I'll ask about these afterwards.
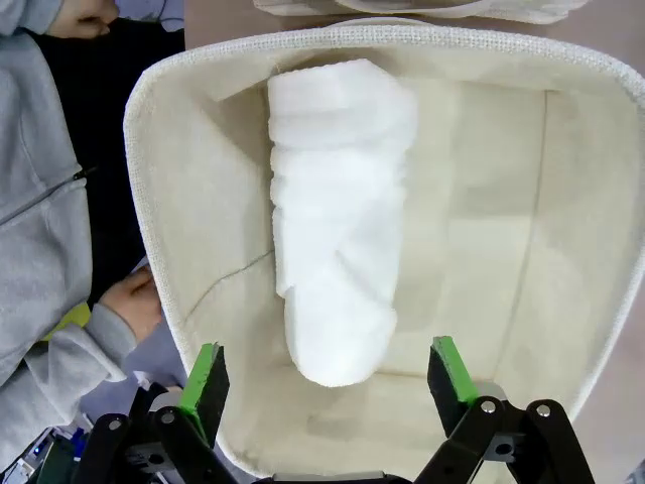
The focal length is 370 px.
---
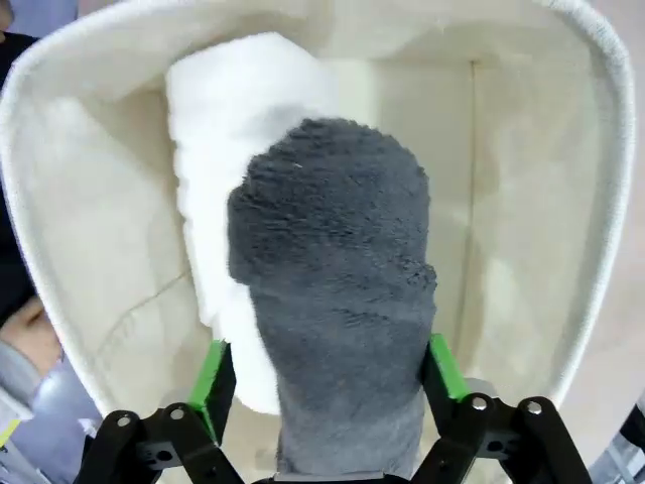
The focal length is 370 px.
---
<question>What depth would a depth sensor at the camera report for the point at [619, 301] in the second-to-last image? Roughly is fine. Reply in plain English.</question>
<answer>I'd say 116 mm.</answer>
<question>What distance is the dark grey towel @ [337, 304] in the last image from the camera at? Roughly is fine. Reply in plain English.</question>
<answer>Looks like 104 mm.</answer>
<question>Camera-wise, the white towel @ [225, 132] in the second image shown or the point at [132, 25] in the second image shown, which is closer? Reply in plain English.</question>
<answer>The point at [132, 25] in the second image shown is closer to the camera.</answer>
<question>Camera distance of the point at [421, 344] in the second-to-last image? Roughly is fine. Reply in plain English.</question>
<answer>About 306 mm.</answer>
